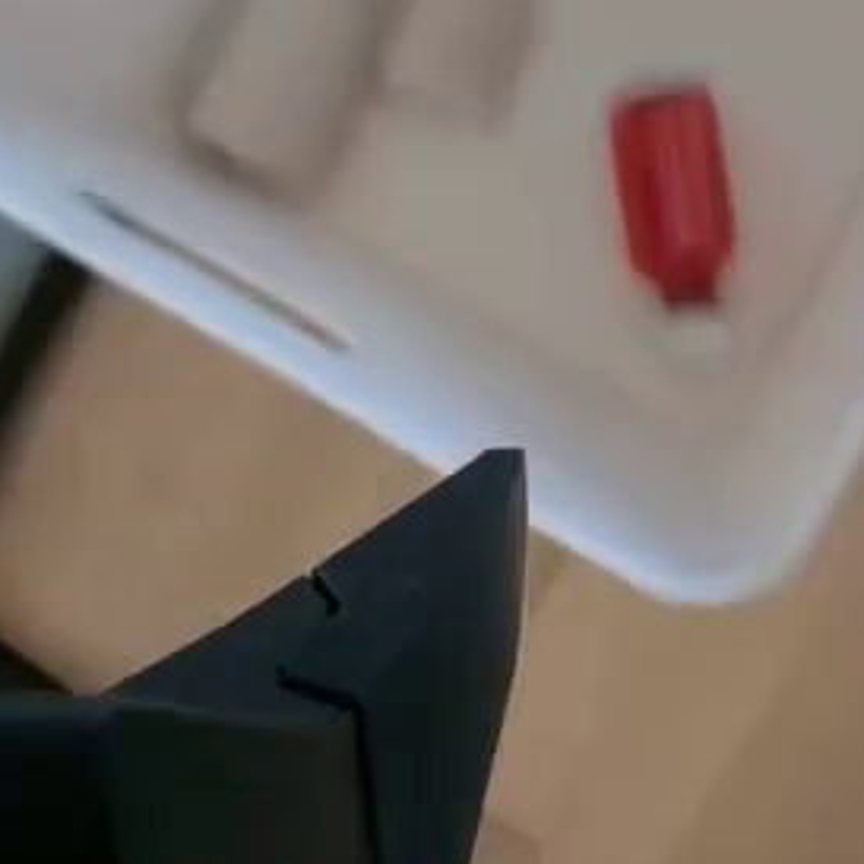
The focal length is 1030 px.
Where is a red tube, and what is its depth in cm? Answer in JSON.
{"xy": [672, 194], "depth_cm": 38.6}
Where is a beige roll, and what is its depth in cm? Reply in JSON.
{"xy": [321, 17], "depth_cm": 38.8}
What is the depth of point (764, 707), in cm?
39.6
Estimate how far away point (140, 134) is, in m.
0.388
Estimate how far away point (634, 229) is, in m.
0.396
